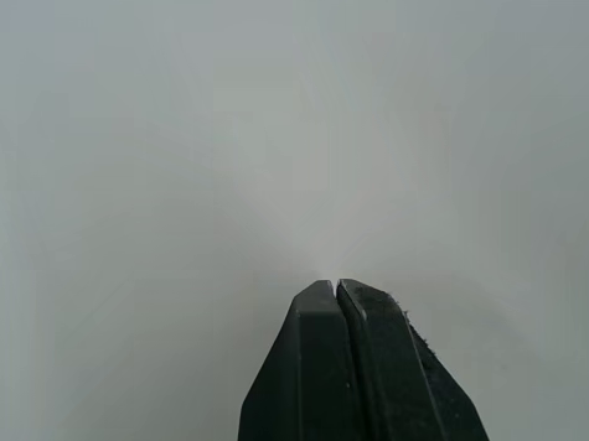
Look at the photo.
Between pixel (336,372) and pixel (249,233), the lens is nearest to pixel (336,372).
As far as I can tell, pixel (399,356) is 0.065 metres from the camera.
Measured point to point, pixel (249,233) and pixel (399,356) are 0.065 metres apart.
